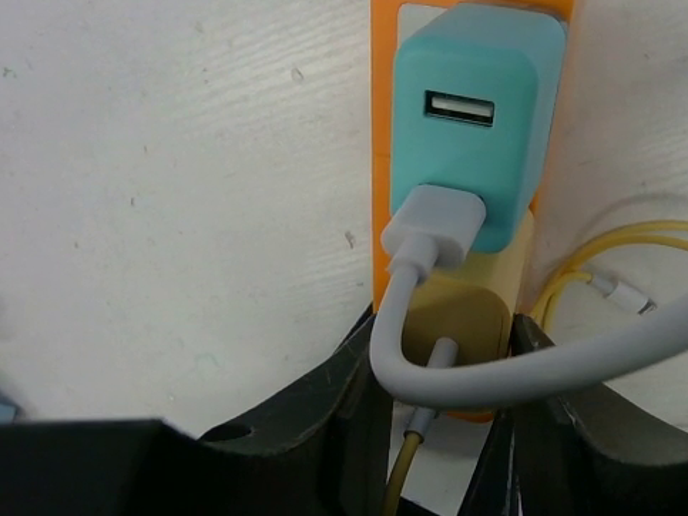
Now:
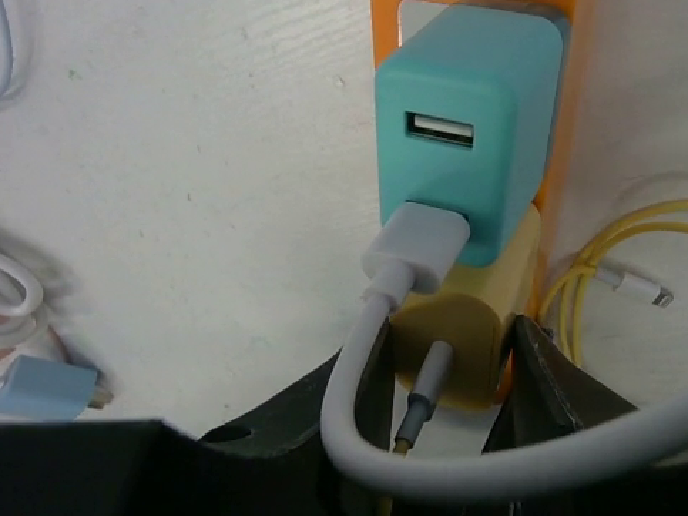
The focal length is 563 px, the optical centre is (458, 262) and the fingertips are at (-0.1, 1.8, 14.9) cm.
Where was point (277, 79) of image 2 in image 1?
[232, 73]
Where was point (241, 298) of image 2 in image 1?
[187, 312]
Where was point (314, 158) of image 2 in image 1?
[269, 155]
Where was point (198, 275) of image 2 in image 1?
[139, 288]
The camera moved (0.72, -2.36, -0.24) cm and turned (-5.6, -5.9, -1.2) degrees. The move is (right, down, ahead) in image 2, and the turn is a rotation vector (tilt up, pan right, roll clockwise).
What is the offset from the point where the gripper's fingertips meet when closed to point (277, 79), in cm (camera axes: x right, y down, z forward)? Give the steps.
In image 1: (232, 73)
Lens distortion: small
With the camera's turn undone = (232, 73) rotated by (5.6, 5.9, 1.2) degrees = (294, 13)
Disparity in y = 13 - 79 = -66 px
Pixels from centre = 13 - 262 = -249 px
Depth = (focal length * move down - pixels from centre * move ahead) / disparity = (563 * (-2.36) - (-249) * (-0.24)) / (-66) = (-1328.68 - 59.76) / (-66) = -1388.44 / (-66) = 21.0 cm
Right of the camera = (x - centre x) * depth / focal length = (277 - 458) * 21.0 / 563 = -6.8 cm
Down from the camera = (y - centre y) * depth / focal length = (79 - 262) * 21.0 / 563 = -6.8 cm
Offset = (right, down, depth) - fingertips = (-6.8, -6.8, 21.0) - (-0.1, 1.8, 14.9) = (-6.7, -8.6, 6.1) cm
If I closed now, would that point be between the fingertips? no
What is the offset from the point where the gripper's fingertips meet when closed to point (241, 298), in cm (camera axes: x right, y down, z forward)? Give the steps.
In image 1: (187, 312)
Lens distortion: small
With the camera's turn undone = (187, 312) rotated by (5.6, 5.9, 1.2) degrees = (256, 251)
Disparity in y = 251 - 298 = -47 px
Pixels from centre = 251 - 262 = -11 px
Depth = (focal length * move down - pixels from centre * move ahead) / disparity = (563 * (-2.36) - (-11) * (-0.24)) / (-47) = (-1328.68 - 2.64) / (-47) = -1331.32 / (-47) = 28.3 cm
Right of the camera = (x - centre x) * depth / focal length = (241 - 458) * 28.3 / 563 = -10.9 cm
Down from the camera = (y - centre y) * depth / focal length = (298 - 262) * 28.3 / 563 = 1.8 cm
Offset = (right, down, depth) - fingertips = (-10.9, 1.8, 28.3) - (-0.1, 1.8, 14.9) = (-10.8, 0.0, 13.4) cm
If I closed now, would that point be between the fingertips? no
